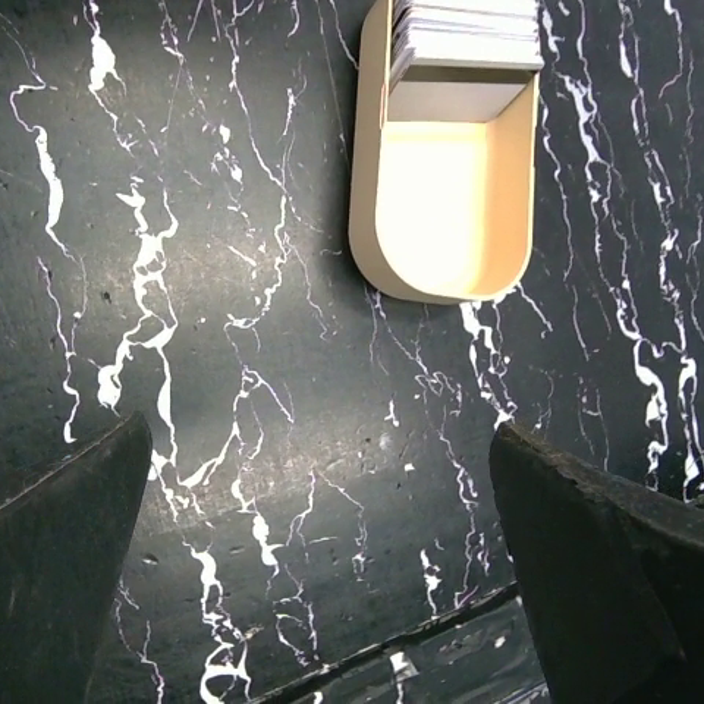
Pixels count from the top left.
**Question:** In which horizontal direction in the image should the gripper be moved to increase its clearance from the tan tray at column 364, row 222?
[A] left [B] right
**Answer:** A

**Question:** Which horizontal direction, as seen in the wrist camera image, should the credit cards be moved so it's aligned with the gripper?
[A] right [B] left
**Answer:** B

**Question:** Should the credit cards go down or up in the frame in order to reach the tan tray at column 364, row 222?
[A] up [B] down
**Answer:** B

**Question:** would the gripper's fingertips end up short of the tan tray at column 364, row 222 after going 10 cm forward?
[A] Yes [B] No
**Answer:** A

